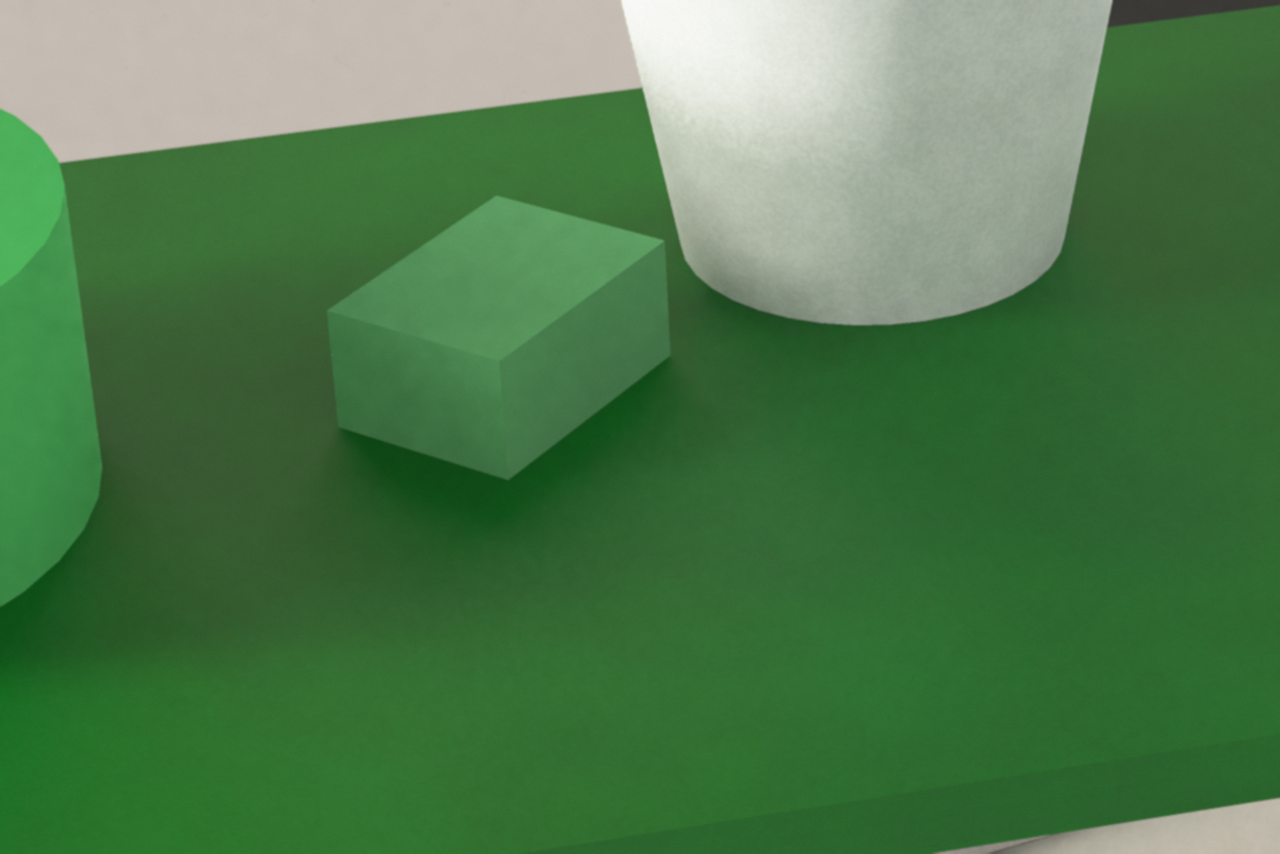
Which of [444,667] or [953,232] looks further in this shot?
[953,232]

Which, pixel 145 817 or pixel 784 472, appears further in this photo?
pixel 784 472

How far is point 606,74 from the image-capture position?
3.014m

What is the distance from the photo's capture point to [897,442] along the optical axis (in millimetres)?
604

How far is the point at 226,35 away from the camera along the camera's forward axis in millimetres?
3109

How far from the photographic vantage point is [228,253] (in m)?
0.669

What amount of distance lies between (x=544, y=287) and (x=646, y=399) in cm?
2.5

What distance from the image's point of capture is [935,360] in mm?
626

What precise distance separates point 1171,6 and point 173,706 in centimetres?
60.3

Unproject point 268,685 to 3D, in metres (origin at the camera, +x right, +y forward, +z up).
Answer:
(-0.052, 0.555, -0.036)

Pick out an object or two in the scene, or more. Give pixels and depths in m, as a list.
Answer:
- block [500,335]: 0.597 m

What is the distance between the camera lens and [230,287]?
2.161ft

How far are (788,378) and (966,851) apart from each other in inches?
13.48

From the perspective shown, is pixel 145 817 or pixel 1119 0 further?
pixel 1119 0

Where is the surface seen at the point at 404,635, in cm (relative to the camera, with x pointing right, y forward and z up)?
(-3.3, 56.4, -3.0)

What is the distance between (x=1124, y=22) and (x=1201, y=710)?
60.0cm

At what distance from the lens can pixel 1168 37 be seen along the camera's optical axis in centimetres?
72.6

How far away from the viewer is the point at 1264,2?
1.054 m
